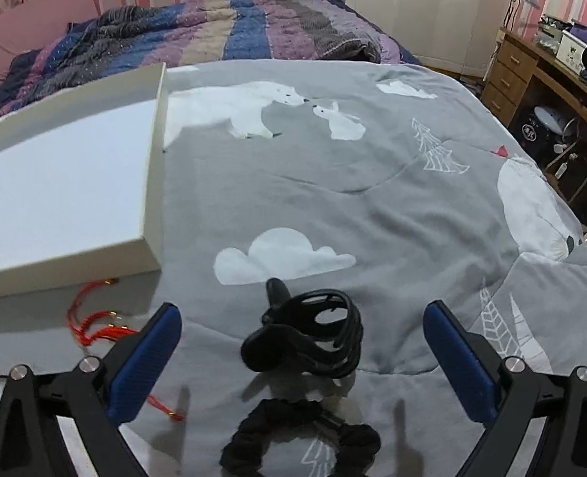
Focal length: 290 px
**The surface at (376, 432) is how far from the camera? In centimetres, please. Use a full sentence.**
From the lens, the surface at (376, 432) is about 10.9 centimetres away.

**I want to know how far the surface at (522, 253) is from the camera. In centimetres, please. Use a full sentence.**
The surface at (522, 253) appears at a camera distance of 18.0 centimetres.

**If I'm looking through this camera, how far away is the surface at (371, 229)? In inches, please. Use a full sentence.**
Looking through the camera, the surface at (371, 229) is about 7.4 inches away.

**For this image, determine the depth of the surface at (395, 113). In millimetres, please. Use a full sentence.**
The camera sees the surface at (395, 113) at a depth of 266 millimetres.

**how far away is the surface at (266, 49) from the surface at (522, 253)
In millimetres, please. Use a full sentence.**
The real-world distance between the surface at (522, 253) and the surface at (266, 49) is approximately 966 millimetres.

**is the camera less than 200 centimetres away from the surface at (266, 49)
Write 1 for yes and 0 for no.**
1

